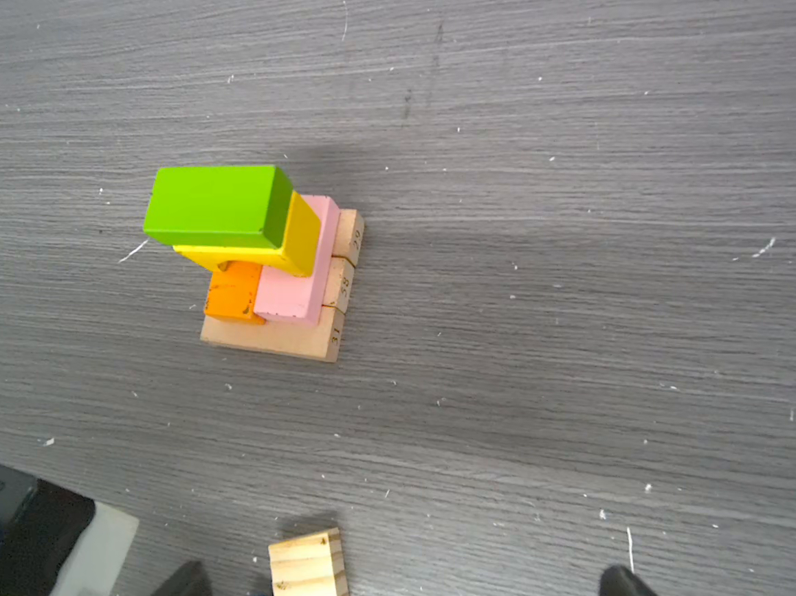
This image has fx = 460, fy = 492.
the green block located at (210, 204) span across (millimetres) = 32
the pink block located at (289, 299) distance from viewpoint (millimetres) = 224
